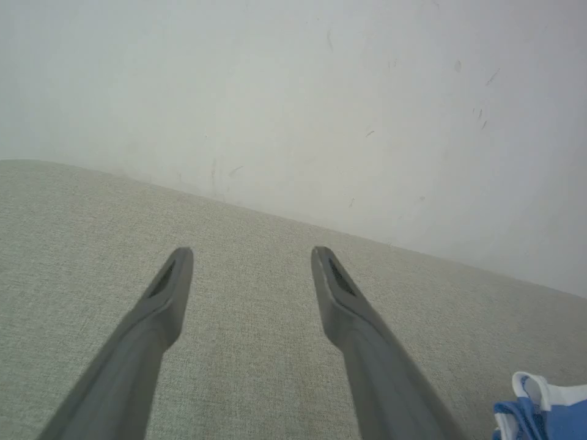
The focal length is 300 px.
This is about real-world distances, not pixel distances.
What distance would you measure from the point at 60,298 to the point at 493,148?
0.662 m

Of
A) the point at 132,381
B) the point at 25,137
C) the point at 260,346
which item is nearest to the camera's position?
the point at 132,381

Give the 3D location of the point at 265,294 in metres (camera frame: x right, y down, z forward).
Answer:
(-0.025, 0.066, 0.263)

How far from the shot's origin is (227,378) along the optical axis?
18.6cm

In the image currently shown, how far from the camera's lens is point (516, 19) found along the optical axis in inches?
18.20

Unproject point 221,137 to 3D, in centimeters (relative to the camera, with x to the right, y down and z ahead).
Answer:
(-12.5, -14.1, 51.2)

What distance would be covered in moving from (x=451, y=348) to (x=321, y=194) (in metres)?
0.354

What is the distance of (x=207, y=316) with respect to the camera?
221mm

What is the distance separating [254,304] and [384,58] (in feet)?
1.385

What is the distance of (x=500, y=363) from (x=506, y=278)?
264 millimetres

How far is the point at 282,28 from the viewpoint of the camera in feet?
1.441

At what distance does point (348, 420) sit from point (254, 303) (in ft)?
0.355

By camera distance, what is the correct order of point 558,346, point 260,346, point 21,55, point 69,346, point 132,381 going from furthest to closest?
point 21,55
point 558,346
point 260,346
point 69,346
point 132,381

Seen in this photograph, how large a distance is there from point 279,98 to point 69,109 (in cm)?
35.0

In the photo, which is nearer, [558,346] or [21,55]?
[558,346]

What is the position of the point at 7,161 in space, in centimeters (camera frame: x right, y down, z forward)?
(-37.4, -7.8, 35.3)

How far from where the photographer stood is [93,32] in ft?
1.363

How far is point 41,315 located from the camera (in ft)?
0.593

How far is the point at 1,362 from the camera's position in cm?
14.9

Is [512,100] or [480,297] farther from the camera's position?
[512,100]

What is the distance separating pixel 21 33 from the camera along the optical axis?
403mm

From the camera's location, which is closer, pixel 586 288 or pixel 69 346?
pixel 69 346

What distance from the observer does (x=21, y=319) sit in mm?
174
